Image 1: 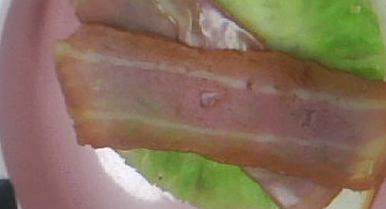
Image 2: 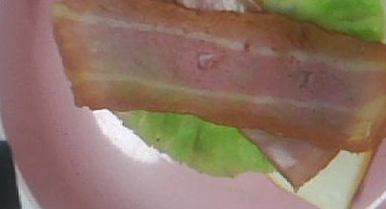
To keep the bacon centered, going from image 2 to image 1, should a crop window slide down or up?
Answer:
Down.
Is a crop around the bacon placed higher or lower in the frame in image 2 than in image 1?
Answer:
Higher.
